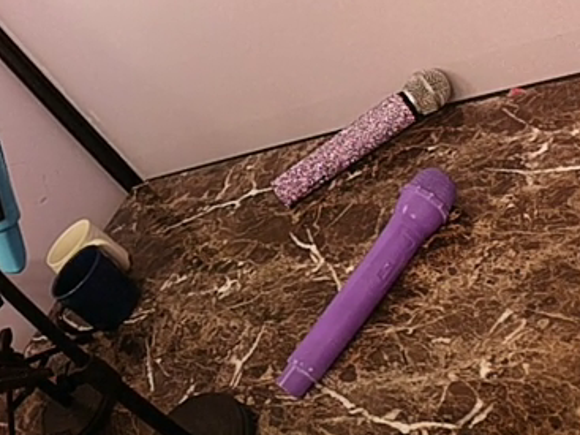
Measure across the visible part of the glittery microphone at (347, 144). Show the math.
True span ~ 23.8 cm
Endpoints: (276, 192), (447, 78)
Span in pixels = sqrt((447 - 276)**2 + (192 - 78)**2) = 206 px
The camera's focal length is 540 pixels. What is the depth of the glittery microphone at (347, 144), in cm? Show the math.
Distance = focal length * true span / span in pixels = 540 * 23.8 / 206 = 62.4 cm
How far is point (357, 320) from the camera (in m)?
0.426
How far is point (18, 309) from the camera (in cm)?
36.3
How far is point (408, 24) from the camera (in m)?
0.556
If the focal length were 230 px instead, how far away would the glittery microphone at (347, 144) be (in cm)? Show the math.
Distance = focal length * true span / span in pixels = 230 * 23.8 / 206 = 26.6 cm
